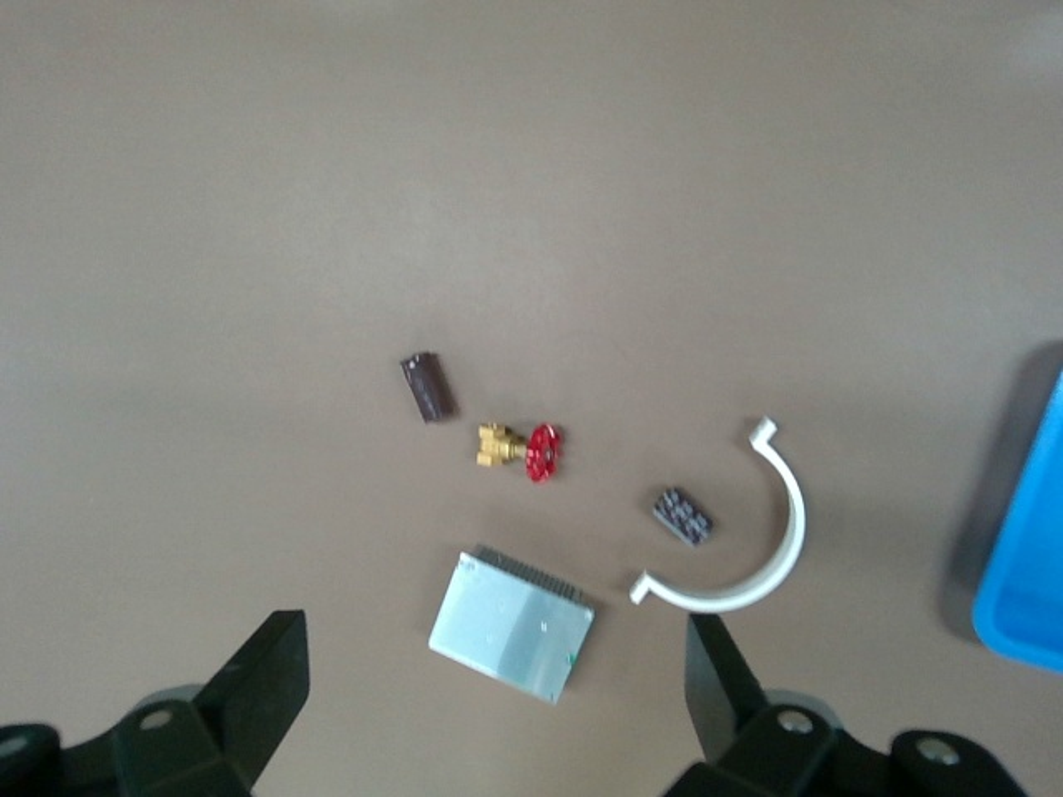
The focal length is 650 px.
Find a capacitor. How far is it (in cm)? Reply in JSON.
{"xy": [429, 386], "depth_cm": 57.9}
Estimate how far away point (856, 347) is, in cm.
53.7
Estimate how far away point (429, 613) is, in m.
0.63
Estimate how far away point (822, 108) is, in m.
0.52
